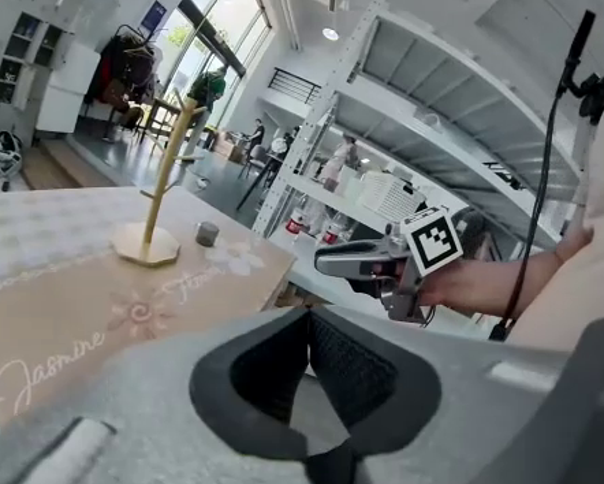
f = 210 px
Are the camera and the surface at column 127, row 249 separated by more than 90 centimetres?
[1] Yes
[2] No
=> [2]
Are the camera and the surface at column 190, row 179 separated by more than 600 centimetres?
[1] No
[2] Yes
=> [1]
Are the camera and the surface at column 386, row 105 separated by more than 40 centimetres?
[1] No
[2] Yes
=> [2]
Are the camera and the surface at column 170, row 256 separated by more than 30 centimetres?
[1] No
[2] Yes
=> [2]
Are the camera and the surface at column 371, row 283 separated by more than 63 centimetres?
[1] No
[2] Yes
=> [1]
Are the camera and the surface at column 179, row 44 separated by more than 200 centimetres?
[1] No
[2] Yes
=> [2]
